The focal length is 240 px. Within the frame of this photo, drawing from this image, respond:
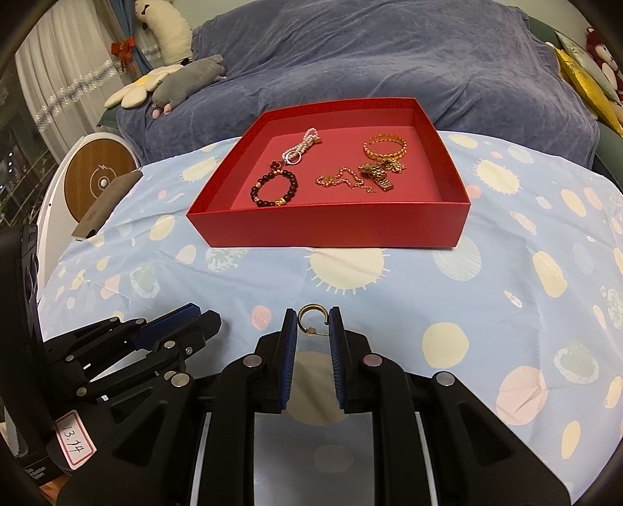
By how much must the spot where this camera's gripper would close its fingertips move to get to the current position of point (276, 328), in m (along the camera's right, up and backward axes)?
(-0.028, -0.020, -0.043)

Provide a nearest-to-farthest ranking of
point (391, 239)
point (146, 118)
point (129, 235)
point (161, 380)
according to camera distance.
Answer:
point (161, 380), point (391, 239), point (129, 235), point (146, 118)

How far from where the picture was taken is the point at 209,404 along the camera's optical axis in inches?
2.40

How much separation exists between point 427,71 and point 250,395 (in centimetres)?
89.1

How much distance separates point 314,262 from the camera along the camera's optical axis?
7.88 inches

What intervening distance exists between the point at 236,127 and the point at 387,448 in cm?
96.1

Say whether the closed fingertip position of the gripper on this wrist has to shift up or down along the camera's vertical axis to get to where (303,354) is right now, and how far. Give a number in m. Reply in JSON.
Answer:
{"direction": "down", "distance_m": 0.034}

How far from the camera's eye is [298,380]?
0.145m

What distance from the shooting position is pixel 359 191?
0.800ft

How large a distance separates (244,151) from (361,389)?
31.0cm

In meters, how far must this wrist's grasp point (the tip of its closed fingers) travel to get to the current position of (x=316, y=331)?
0.040

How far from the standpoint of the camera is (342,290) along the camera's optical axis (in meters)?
0.181

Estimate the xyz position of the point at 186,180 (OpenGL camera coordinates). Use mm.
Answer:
(-208, 121, -347)

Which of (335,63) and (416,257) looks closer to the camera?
(416,257)

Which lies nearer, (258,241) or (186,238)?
(258,241)

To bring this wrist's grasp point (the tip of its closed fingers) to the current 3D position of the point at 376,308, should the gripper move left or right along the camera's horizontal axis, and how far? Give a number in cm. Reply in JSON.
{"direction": "right", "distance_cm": 4.6}

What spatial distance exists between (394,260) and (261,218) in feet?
0.371

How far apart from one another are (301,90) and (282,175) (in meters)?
0.574

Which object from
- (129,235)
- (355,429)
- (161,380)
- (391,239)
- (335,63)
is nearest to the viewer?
(161,380)

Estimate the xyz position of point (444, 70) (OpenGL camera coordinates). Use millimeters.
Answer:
(456, 630, -549)

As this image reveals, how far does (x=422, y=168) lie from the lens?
245 mm

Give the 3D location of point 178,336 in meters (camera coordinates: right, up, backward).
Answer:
(-0.080, -0.050, -0.122)

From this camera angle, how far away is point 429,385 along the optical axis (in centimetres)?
6.5

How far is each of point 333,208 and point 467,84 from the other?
30.66 inches

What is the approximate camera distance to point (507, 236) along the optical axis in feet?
0.562

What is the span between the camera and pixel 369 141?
0.294 m
